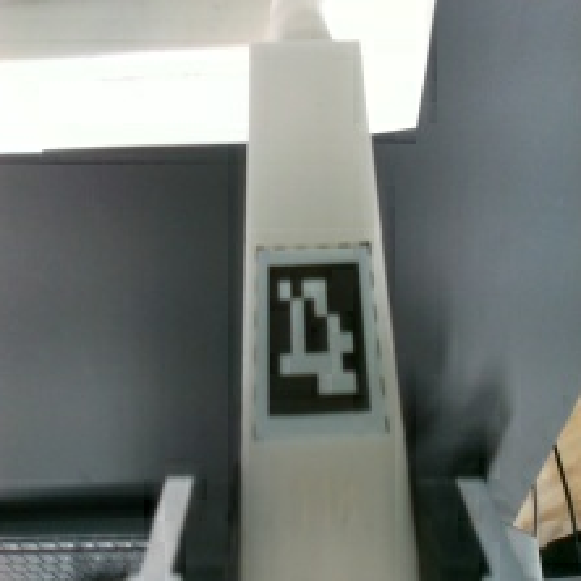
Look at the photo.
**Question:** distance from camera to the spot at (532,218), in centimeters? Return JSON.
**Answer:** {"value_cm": 25}

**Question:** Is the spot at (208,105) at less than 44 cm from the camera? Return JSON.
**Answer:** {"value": true}

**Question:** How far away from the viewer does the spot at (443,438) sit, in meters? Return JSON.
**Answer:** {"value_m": 0.38}

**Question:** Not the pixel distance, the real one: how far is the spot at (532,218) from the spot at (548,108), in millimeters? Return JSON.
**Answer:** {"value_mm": 48}

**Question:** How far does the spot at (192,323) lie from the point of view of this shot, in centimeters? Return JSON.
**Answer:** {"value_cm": 30}

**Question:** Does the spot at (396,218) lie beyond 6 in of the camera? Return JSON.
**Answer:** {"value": true}

